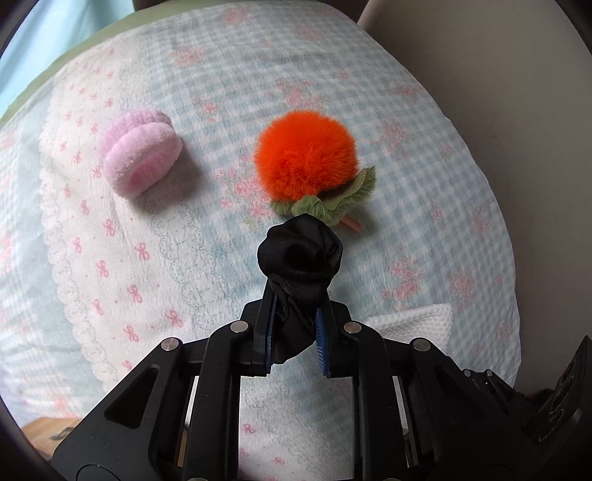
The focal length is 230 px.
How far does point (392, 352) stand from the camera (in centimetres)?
6.8

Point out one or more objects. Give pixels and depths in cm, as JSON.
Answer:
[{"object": "orange fur pompom", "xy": [305, 154], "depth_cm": 13.6}, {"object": "pink fleece scrunchie", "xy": [141, 163], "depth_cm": 13.1}, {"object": "black satin scrunchie", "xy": [300, 255], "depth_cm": 9.4}, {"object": "blue gingham quilt", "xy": [426, 155], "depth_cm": 23.6}]

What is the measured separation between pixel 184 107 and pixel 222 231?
13.5cm

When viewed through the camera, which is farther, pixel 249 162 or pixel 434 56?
pixel 434 56

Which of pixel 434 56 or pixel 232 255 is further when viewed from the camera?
pixel 434 56

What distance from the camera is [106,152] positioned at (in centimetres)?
12.0

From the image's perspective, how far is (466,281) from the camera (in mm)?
217

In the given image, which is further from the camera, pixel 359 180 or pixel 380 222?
pixel 380 222

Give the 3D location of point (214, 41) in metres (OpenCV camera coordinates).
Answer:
(-0.107, -0.241, 0.208)

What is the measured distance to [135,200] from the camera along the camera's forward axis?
0.162 m

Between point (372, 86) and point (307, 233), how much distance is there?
249 millimetres

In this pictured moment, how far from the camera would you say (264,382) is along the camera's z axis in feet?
0.517

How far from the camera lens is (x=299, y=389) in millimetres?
161

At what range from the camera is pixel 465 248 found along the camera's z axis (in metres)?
0.225

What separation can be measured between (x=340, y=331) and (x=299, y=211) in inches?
3.20

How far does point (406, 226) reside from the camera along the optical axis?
21.1 centimetres

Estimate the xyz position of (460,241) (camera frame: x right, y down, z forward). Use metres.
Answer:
(0.199, 0.018, 0.225)

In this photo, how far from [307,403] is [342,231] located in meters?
0.162
